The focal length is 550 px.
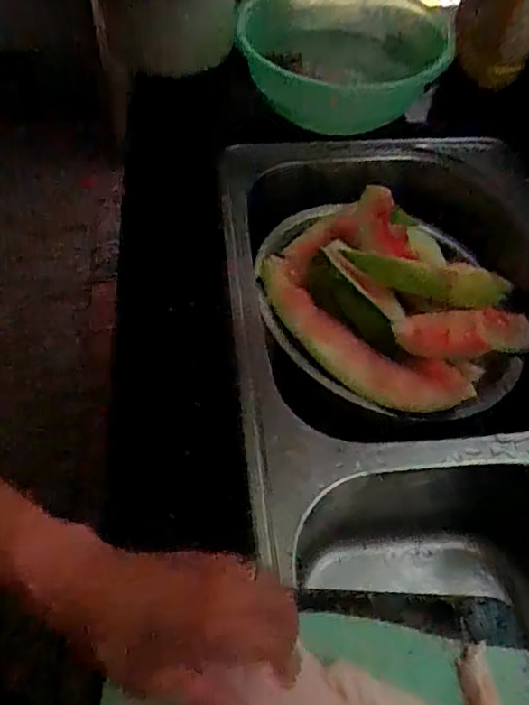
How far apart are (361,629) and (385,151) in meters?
0.637

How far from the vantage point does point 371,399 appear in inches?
24.26

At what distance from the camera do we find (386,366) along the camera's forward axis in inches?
25.44

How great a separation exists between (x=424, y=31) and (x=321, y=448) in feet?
2.255

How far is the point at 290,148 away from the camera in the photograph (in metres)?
0.784

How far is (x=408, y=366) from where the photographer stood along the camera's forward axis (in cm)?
65.0

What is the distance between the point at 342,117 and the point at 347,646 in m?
0.636

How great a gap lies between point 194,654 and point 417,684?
0.173m

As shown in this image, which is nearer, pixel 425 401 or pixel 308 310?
pixel 425 401

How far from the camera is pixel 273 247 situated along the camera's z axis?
0.756 m

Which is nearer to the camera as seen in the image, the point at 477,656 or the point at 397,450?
the point at 477,656

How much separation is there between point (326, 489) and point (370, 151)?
1.652 feet

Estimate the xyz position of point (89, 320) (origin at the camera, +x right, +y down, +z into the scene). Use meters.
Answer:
(-0.238, -0.044, 0.752)

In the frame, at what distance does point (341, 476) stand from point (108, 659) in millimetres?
279

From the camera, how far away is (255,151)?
2.558 ft

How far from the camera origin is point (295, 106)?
0.744 metres

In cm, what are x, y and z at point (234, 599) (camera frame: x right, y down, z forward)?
(-1.7, 14.2, 31.0)

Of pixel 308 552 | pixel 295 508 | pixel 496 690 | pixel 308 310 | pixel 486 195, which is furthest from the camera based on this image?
pixel 486 195

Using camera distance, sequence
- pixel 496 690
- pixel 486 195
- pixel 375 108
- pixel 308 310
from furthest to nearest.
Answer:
pixel 486 195 > pixel 375 108 > pixel 308 310 > pixel 496 690

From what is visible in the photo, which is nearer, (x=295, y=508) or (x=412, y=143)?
(x=295, y=508)

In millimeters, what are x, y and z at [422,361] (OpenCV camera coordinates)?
(188, 11, 659)

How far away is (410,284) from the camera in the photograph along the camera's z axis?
676 mm

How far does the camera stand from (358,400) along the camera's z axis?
0.614 m
